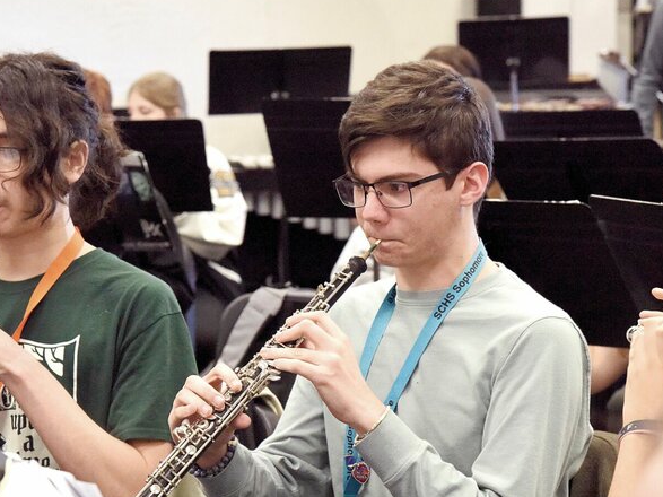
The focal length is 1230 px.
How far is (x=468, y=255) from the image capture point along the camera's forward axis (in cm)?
195

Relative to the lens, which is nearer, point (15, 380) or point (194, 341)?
point (15, 380)

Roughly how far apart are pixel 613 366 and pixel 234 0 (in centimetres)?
583

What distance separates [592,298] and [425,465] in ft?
3.89

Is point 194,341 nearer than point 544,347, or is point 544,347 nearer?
point 544,347

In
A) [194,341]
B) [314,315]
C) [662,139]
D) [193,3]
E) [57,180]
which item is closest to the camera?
[314,315]

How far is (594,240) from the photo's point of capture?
2.65m

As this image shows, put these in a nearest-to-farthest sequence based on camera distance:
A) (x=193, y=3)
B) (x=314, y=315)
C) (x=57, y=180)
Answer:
1. (x=314, y=315)
2. (x=57, y=180)
3. (x=193, y=3)

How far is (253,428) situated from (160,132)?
7.33 ft

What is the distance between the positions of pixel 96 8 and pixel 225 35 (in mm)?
868

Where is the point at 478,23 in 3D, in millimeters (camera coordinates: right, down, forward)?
(836, -1283, 7070)

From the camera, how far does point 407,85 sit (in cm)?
196

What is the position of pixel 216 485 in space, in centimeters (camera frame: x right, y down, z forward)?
(-17, 36, 184)

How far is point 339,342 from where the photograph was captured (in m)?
1.68

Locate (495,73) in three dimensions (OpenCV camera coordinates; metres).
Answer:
(0.94, -1.00, 7.12)

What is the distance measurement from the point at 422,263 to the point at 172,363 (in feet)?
1.50

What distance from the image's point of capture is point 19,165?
82.4 inches

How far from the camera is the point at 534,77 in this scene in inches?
280

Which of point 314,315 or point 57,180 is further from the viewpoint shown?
point 57,180

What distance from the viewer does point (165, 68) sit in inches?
324

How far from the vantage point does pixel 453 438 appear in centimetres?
182

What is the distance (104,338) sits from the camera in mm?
2045

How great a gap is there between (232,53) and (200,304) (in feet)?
6.17
